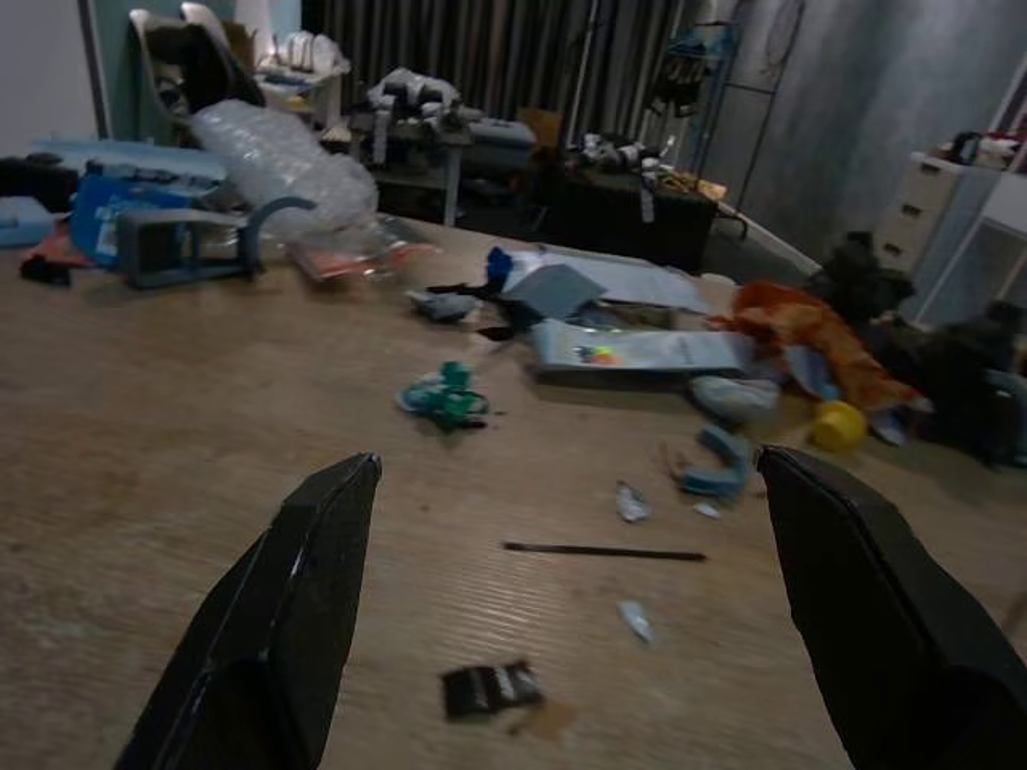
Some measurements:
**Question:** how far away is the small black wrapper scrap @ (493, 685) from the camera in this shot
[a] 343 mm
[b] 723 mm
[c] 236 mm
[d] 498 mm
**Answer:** [c] 236 mm

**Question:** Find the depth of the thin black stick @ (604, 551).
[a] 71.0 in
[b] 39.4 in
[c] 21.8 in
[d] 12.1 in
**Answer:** [d] 12.1 in

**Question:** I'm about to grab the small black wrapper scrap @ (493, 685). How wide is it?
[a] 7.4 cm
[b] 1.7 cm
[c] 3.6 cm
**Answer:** [b] 1.7 cm

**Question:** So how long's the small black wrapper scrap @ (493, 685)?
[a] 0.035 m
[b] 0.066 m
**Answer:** [a] 0.035 m

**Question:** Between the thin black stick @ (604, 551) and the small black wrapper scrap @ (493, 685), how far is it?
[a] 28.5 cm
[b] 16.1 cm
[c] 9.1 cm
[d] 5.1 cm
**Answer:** [c] 9.1 cm

